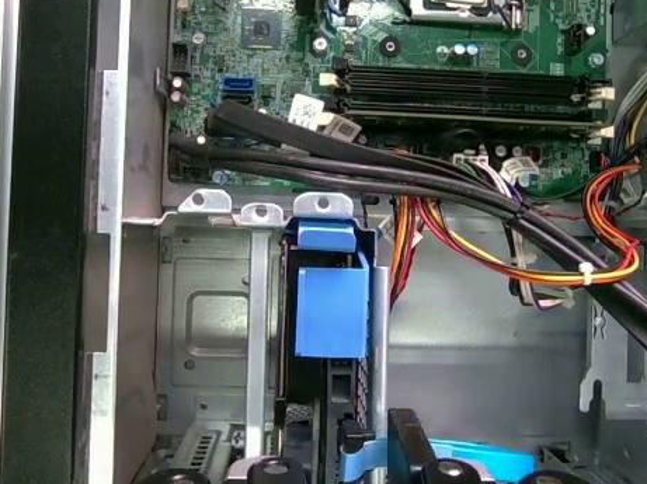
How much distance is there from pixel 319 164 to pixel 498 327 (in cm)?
16.5

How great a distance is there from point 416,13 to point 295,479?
0.863 feet

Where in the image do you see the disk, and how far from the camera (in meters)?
(333, 333), 0.163 meters

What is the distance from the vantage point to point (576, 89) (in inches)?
11.92

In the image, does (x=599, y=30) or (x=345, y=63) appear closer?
(x=345, y=63)

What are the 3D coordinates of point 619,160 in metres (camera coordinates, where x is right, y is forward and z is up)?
(0.161, 0.298, 0.044)

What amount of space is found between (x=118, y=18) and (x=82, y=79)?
0.069ft

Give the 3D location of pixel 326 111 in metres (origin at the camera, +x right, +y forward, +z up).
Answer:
(0.001, 0.287, 0.068)

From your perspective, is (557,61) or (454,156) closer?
(454,156)

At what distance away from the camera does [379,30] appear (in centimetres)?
30.3

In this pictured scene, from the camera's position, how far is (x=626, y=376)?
0.272 metres

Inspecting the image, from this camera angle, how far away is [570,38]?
0.301m

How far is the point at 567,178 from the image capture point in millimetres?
314

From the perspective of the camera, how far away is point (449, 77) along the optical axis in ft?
0.977

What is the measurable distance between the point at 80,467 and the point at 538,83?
0.921ft

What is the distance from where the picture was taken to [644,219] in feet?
0.884

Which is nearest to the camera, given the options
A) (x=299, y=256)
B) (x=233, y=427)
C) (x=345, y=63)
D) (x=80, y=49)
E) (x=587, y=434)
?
(x=80, y=49)

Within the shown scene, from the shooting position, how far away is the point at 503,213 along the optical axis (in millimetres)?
248
